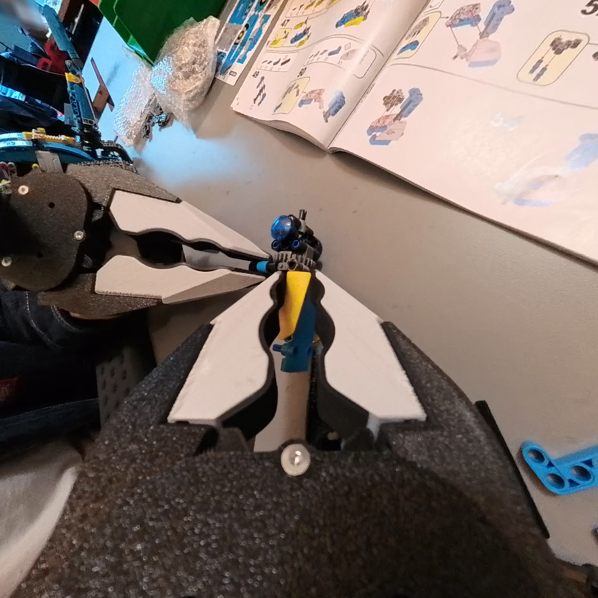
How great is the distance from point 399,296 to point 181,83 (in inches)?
15.16

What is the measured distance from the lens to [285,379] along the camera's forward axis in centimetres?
17.6

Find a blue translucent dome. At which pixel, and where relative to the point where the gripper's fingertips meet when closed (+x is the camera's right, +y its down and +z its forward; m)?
(282, 228), offset (-0.009, -0.027, -0.002)

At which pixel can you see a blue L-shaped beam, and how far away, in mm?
[562,465], 90 mm

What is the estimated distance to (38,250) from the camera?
0.15 meters

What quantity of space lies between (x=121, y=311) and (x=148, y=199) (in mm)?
70

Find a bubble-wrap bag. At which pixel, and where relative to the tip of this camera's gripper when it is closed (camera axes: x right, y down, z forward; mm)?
[181, 71], offset (-147, -271, 163)

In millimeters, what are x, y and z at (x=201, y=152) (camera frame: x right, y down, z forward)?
(-127, -189, 324)

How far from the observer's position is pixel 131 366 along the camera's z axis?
0.27 meters

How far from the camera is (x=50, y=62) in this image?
2116mm

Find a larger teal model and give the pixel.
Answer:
(48, 142)

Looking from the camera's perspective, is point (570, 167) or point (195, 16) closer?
point (570, 167)

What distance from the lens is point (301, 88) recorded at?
200mm

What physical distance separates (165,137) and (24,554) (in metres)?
0.53

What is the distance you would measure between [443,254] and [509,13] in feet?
0.41

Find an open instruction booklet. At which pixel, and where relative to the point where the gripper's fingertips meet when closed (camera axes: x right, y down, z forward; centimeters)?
[452,97], offset (8.6, -9.6, -1.4)

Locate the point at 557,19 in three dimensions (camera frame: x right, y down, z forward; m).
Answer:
(0.123, -0.133, 0.119)

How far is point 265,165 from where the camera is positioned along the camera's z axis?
24.0 cm

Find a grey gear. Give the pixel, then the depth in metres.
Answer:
[292,260], 0.148 metres

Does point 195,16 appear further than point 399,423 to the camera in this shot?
Yes

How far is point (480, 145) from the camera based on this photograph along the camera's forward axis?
13.0 cm

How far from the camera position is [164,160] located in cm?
39.3

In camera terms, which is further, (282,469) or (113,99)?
(113,99)
